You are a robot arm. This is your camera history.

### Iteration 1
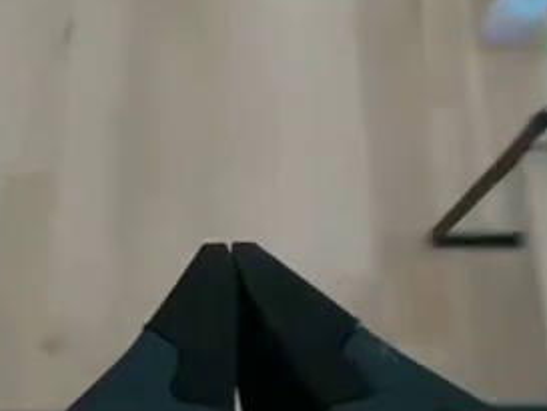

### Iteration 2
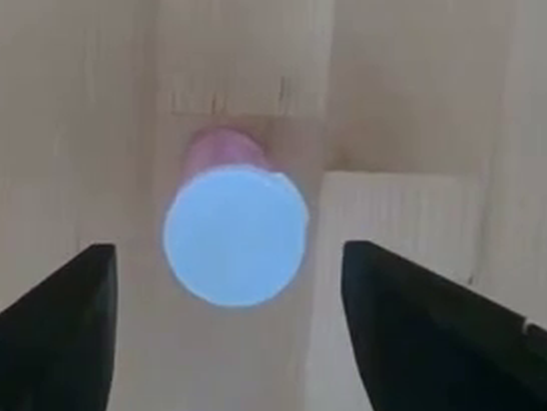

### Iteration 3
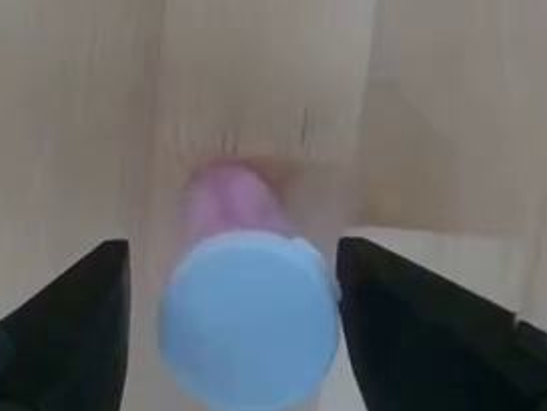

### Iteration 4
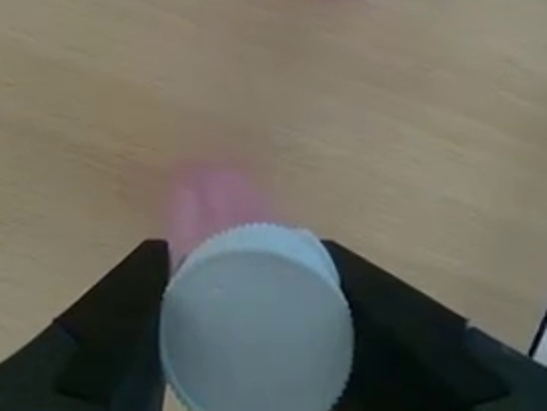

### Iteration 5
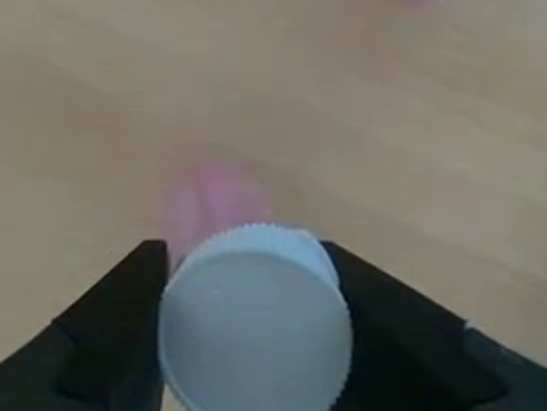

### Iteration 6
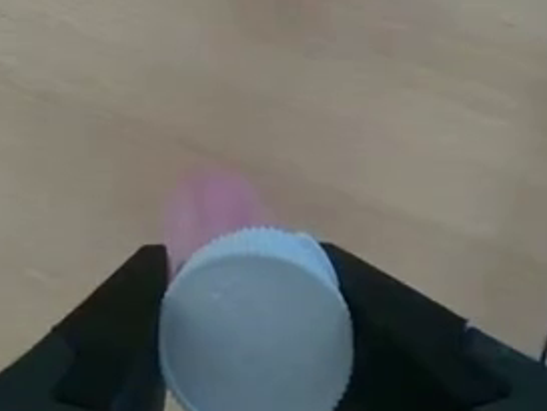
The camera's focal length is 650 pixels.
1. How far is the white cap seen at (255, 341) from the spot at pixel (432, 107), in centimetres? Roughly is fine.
about 11 centimeters
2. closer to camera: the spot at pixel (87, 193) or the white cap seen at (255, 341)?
the white cap seen at (255, 341)
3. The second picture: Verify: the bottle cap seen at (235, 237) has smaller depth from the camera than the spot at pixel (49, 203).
yep
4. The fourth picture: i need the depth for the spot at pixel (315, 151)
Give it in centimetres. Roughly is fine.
about 16 centimeters
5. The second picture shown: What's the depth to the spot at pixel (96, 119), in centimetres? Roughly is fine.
about 18 centimeters
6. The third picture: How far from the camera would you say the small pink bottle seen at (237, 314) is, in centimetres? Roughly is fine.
about 10 centimeters
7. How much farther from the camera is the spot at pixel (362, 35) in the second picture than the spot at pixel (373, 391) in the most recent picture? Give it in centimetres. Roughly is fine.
10 centimeters
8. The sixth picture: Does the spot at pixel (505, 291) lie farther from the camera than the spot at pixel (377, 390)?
yep
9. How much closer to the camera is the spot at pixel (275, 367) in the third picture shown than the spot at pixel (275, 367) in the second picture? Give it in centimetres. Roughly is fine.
10 centimeters
